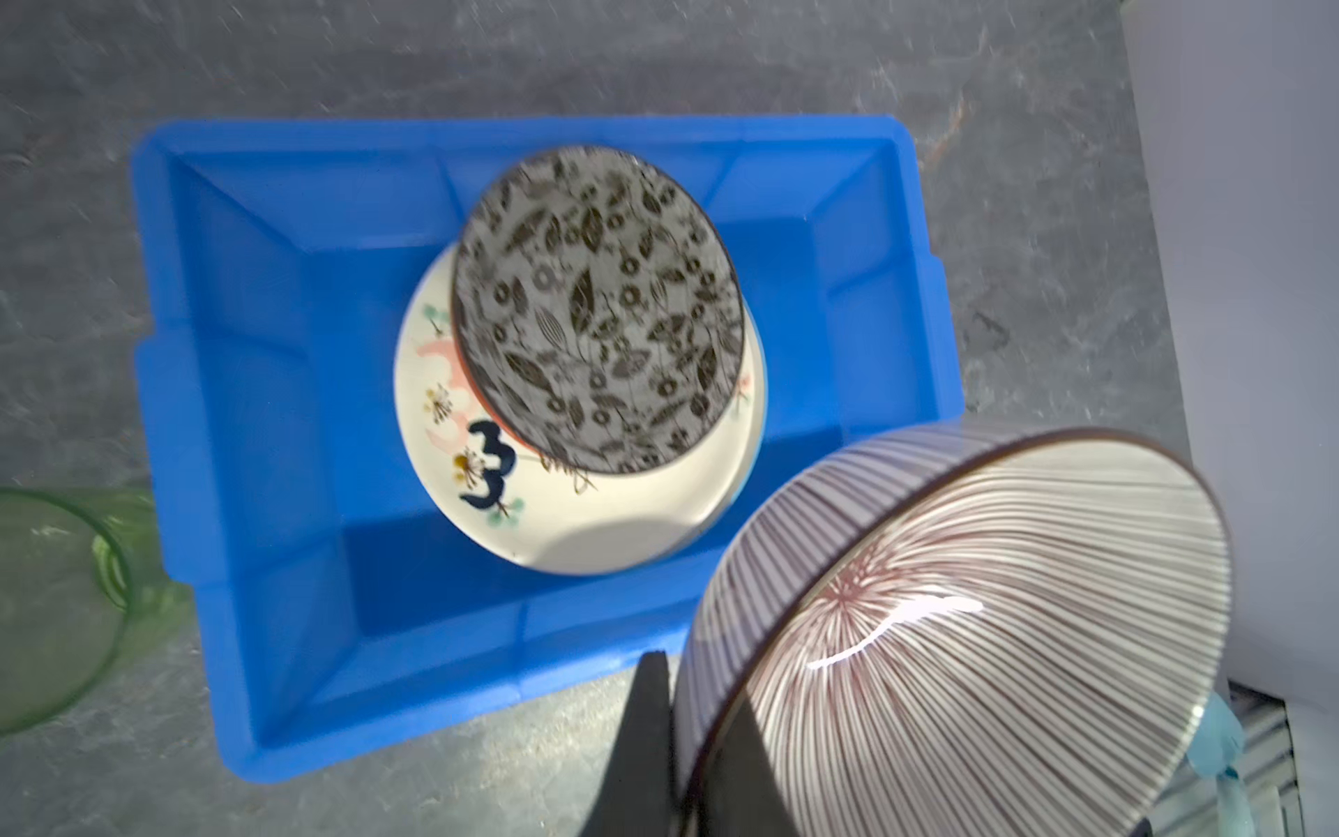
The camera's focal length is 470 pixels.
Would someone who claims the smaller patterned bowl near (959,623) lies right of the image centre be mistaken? no
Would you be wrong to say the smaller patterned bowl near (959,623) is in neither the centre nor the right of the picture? yes
